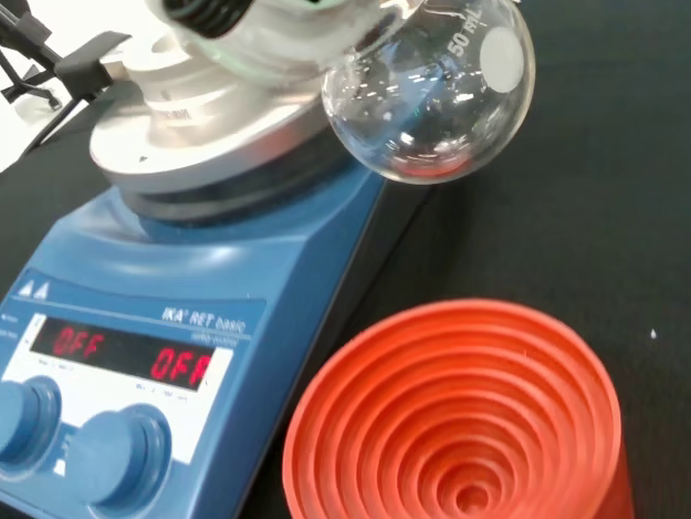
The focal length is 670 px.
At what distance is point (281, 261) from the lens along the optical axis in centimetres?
25.4

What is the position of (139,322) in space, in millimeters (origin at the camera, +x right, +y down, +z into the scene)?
(-82, 25, 270)

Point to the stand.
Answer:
(466, 424)

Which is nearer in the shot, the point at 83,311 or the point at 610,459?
the point at 610,459

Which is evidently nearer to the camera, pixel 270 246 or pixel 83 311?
pixel 270 246

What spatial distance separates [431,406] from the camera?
0.726ft

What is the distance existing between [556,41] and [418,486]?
0.338 m

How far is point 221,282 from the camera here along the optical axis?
26.1 centimetres

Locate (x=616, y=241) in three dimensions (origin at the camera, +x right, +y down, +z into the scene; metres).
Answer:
(0.116, -0.008, 0.291)

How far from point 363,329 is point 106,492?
0.416 ft

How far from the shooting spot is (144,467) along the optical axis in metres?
0.224

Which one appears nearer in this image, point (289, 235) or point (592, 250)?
point (289, 235)

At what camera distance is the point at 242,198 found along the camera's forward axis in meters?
0.284

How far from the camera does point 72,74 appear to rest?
1.120 ft

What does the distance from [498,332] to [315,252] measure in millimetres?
78

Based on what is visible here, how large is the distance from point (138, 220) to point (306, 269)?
0.102m

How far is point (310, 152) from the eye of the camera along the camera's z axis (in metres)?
0.281

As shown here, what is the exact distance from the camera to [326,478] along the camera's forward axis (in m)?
0.199

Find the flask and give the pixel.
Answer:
(435,95)
